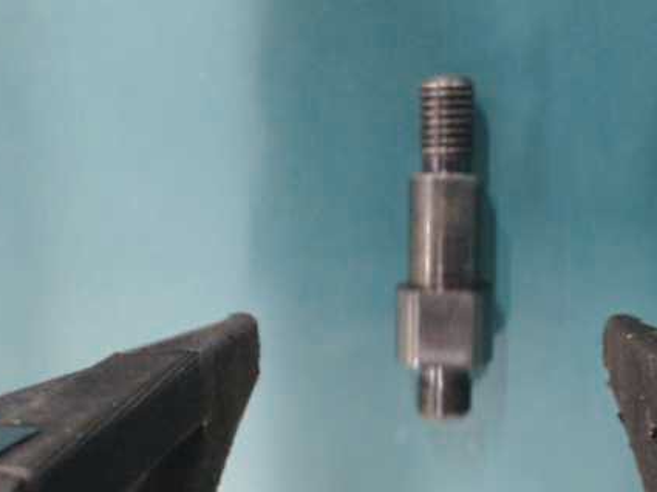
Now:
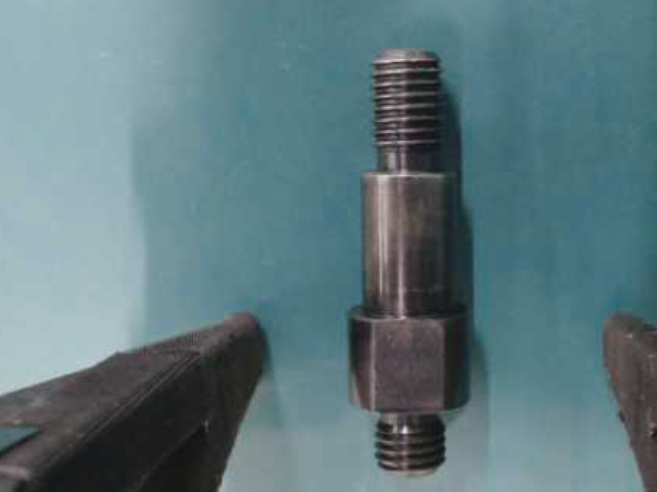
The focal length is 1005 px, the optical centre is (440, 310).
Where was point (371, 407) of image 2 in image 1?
[412, 362]
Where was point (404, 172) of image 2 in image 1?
[444, 173]
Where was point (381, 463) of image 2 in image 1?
[418, 409]
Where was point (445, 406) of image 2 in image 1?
[473, 364]
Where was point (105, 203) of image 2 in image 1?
[202, 193]
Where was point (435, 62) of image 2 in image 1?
[470, 86]
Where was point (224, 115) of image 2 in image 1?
[300, 124]
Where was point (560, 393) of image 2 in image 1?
[566, 357]
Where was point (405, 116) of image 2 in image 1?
[446, 129]
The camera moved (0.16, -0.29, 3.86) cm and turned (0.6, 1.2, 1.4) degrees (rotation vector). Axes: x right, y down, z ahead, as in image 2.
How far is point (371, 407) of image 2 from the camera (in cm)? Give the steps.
Same point in image 1: (412, 362)
Lens distortion: small
Without the rotation = (412, 362) rotated by (-0.6, -1.2, -1.4) degrees = (392, 374)
Disparity in y = 374 - 407 = -33 px
Pixels from centre = 374 - 310 = 64 px
Depth = (focal length * move down - pixels from centre * move ahead) / disparity = (1005 * (-0.29) - 64 * 3.86) / (-33) = (-291.45 - 247.04) / (-33) = -538.49 / (-33) = 16.3 cm
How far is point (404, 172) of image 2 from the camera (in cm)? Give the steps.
Same point in image 1: (444, 173)
Lens distortion: small
Without the rotation = (444, 173) rotated by (-0.6, -1.2, -1.4) degrees = (420, 184)
Disparity in x = 420 - 404 = 16 px
Pixels from centre = 420 - 440 = -20 px
Depth = (focal length * move right - pixels from centre * move ahead) / disparity = (1005 * 0.16 - (-20) * 3.86) / 16 = (160.8 - (-77.2)) / 16 = 238 / 16 = 14.9 cm
